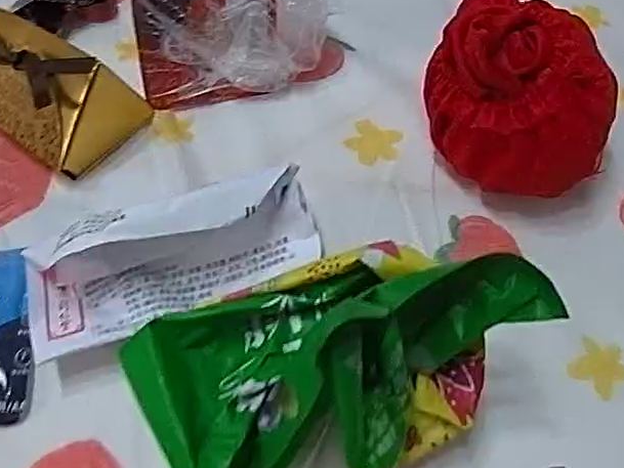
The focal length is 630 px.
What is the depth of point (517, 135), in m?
0.21
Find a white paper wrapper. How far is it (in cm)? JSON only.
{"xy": [171, 270], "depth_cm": 21.7}
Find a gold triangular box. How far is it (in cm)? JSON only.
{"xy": [49, 96], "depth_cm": 22.5}
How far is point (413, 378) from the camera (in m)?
0.18
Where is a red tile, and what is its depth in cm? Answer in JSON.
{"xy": [223, 35], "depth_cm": 25.1}
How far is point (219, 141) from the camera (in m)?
0.27
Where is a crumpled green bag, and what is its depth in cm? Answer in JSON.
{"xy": [335, 363], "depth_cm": 13.4}
